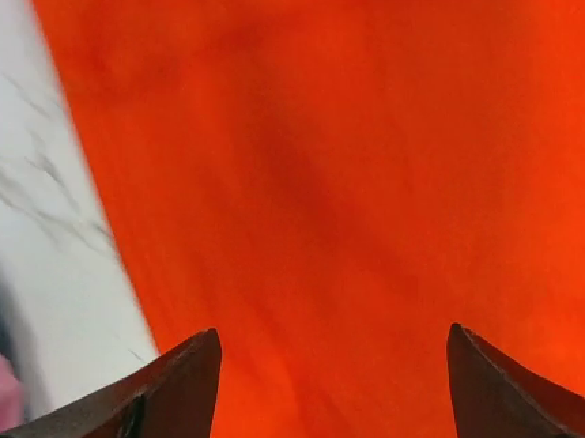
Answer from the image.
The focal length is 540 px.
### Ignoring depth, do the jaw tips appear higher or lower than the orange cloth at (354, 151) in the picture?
lower

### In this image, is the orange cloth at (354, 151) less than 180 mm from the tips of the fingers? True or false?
true

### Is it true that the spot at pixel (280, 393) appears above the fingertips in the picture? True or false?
false

